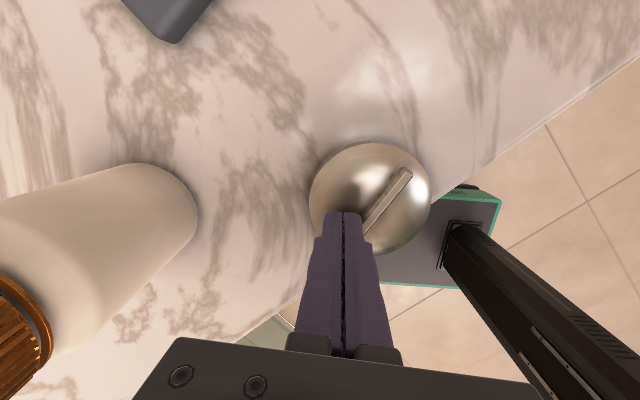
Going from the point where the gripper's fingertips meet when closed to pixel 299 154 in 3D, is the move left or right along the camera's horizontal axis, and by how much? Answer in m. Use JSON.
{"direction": "left", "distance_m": 0.030}

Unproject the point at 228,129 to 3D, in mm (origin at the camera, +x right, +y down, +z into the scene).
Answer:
(-65, -50, 178)

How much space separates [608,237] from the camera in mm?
1192

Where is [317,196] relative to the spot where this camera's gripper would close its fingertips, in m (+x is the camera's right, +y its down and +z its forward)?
(-0.016, -0.018, 0.009)

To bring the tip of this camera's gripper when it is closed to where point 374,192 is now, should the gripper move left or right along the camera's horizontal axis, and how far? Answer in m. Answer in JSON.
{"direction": "right", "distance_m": 0.022}

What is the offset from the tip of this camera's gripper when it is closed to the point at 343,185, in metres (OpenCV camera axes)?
(0.001, -0.025, 0.003)

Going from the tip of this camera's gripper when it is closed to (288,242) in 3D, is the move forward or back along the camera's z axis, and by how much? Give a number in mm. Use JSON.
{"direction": "forward", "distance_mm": 42}

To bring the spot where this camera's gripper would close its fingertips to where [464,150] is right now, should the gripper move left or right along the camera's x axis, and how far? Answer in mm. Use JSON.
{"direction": "right", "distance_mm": 89}

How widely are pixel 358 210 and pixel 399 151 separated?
0.05m

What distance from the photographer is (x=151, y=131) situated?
0.588 feet

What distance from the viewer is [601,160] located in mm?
1066

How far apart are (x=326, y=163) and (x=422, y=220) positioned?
81 mm

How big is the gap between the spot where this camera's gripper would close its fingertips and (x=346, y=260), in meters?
0.06

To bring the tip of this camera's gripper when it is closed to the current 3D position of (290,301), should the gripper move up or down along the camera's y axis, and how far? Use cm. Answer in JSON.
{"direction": "down", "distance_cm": 7.8}

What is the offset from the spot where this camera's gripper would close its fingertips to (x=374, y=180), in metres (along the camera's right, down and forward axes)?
(0.022, -0.029, 0.001)

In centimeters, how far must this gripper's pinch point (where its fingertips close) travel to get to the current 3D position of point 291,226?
5.3

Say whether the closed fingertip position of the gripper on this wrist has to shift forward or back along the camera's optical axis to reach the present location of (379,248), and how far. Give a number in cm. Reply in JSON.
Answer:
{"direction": "forward", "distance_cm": 2.1}

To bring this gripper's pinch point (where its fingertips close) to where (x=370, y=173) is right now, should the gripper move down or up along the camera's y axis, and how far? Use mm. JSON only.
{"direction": "up", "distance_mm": 33}

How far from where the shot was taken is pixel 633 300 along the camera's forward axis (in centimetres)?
131.8

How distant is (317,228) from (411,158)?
0.270ft
